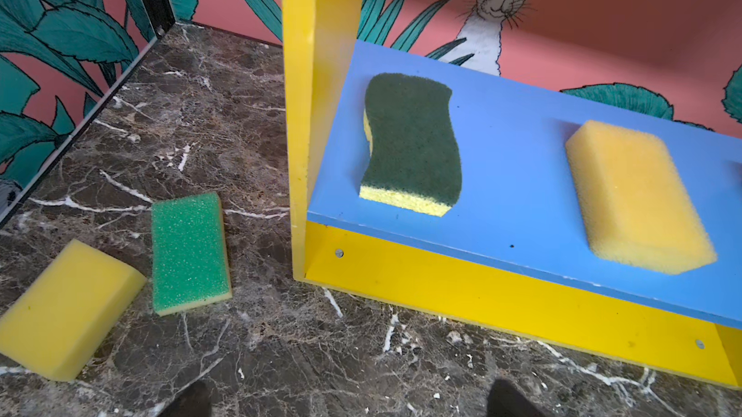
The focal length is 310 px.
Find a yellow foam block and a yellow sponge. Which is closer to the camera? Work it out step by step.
Yellow foam block: pixel (57, 322), depth ≈ 26.6 cm
Yellow sponge: pixel (645, 229), depth ≈ 21.3 cm
Comparison: 21.3 < 26.6
Closer to the camera: yellow sponge
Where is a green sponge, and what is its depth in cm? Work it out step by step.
Location: (414, 171)
Endpoints: (369, 142), (457, 146)
Size in the image = sqrt((457 - 369)^2 + (146 - 142)^2) = 88 px
Actual size ≈ 6.6 cm
Depth = focal length * actual size / size in the image = 310 * 6.6 / 88 = 23.2 cm
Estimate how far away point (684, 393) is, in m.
0.338
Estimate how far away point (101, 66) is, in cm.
47.0
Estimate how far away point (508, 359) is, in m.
0.330
